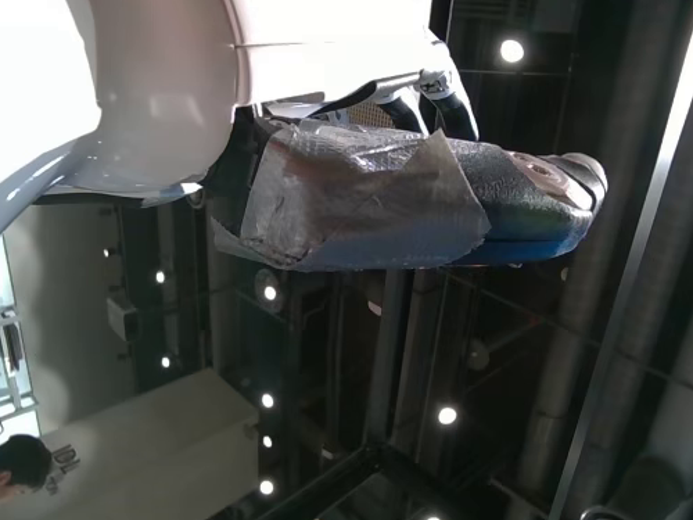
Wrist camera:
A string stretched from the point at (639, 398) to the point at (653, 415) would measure 0.3 ft.
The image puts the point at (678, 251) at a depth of 7.4 ft.
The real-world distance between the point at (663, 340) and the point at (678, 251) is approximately 1.5 ft.
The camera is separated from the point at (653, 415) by 8.5 ft.
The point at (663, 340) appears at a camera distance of 8.0 ft.
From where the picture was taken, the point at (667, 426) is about 8.3 ft away.
